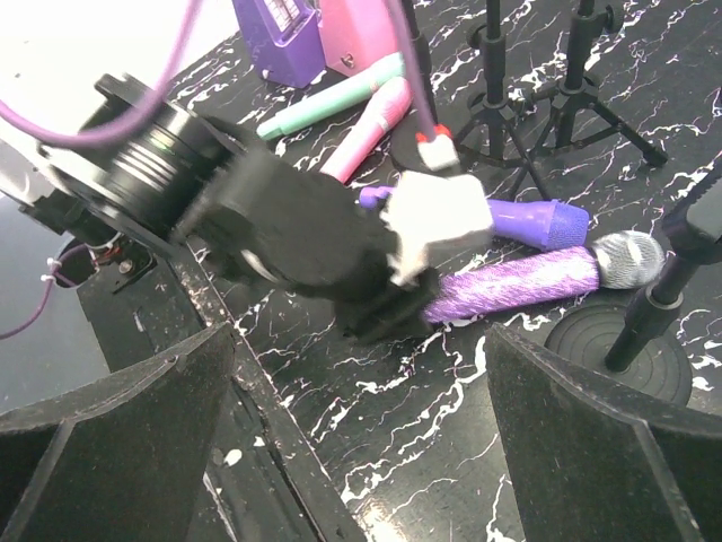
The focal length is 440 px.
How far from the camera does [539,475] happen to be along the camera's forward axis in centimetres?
10.2

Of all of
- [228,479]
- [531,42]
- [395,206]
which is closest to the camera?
[395,206]

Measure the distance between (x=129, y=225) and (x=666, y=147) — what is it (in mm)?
497

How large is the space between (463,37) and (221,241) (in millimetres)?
528

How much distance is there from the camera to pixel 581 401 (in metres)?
0.08

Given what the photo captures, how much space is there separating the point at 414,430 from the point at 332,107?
0.42 meters

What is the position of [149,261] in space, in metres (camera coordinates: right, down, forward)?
(-0.278, -0.019, 0.576)

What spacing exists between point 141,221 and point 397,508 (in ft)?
0.98

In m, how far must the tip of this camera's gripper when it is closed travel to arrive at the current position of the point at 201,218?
0.12

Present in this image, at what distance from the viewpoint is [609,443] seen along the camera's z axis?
0.240 ft

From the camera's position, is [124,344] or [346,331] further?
[124,344]

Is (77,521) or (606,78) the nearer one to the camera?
(77,521)

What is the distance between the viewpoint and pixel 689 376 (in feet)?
1.11

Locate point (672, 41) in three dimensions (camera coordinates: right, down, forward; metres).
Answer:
(0.360, -0.271, 0.506)

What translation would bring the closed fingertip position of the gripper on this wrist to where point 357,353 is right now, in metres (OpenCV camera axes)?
(-0.003, 0.058, 0.290)

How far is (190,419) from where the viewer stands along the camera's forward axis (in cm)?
11.2

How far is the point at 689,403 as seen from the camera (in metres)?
0.34

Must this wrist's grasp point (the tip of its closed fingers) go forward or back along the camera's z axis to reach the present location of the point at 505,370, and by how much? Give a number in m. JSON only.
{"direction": "back", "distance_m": 0.023}

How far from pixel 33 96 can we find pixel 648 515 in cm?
29.0

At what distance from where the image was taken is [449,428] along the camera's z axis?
383 mm

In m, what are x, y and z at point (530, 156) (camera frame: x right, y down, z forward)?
(0.164, -0.115, 0.427)

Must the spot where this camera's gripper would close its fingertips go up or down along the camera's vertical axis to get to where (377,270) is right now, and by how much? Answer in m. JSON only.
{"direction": "up", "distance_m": 0.023}

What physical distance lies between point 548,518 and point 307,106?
1.893ft

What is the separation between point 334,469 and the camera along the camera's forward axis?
395 millimetres

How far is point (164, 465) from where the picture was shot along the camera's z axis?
3.86 inches

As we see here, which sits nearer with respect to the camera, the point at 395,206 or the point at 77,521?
the point at 77,521

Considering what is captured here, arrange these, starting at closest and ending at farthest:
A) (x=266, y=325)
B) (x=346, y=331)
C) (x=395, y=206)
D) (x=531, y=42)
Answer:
(x=395, y=206), (x=346, y=331), (x=266, y=325), (x=531, y=42)
